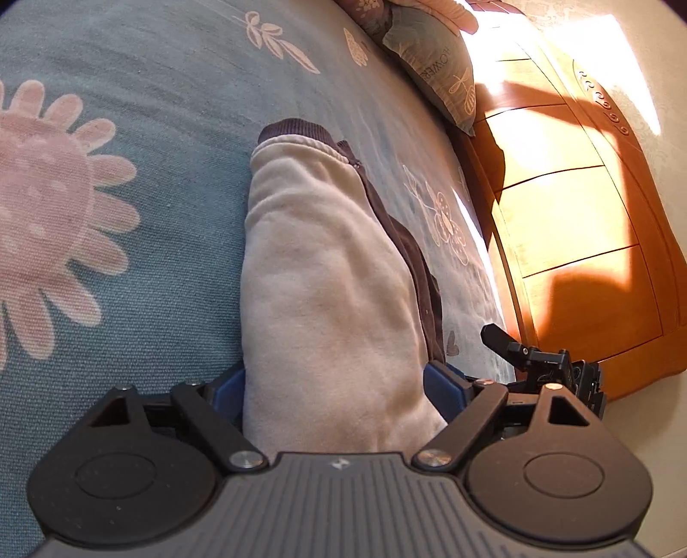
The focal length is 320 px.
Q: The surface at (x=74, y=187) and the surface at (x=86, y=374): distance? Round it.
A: 7 centimetres
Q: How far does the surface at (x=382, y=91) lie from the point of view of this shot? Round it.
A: 47 centimetres
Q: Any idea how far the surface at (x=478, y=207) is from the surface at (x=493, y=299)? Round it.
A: 30 centimetres
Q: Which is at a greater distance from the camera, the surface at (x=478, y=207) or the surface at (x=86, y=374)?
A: the surface at (x=478, y=207)
